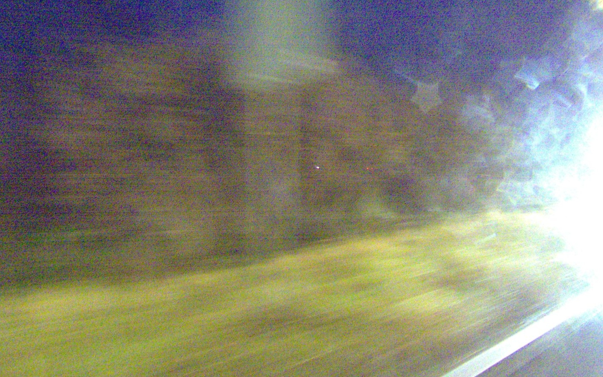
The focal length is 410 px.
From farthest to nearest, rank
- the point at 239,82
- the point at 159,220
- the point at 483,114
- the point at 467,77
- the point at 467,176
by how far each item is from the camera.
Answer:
the point at 467,176 → the point at 483,114 → the point at 467,77 → the point at 239,82 → the point at 159,220

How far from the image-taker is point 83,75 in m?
6.36

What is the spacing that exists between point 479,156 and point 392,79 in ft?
13.1

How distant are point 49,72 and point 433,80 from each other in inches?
450

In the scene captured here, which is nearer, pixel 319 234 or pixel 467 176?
pixel 319 234

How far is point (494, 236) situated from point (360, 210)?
382 cm

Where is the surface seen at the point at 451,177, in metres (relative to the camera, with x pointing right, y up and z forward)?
(4.68, 0.33, 12.70)

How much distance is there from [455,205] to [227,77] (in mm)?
8548

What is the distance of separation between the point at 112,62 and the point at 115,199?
8.00 feet

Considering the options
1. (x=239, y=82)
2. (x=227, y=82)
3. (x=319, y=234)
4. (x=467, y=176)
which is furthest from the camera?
(x=467, y=176)

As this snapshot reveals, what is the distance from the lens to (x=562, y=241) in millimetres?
6783

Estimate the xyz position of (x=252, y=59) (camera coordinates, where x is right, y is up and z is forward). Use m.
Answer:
(-0.44, 1.12, 3.74)

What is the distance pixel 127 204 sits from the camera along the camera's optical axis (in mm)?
5608

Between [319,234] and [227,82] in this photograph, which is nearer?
[227,82]

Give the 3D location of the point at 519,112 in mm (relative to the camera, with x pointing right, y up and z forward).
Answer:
(6942, 2320, 12748)

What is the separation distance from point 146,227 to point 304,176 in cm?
371

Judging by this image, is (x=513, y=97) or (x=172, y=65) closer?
(x=172, y=65)

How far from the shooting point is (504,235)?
23.9 ft

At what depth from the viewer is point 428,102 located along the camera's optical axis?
12971 mm

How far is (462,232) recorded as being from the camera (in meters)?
7.40

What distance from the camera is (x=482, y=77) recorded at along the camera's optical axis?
13.2 m

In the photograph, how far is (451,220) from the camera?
866cm

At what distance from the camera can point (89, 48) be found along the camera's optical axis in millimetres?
5758
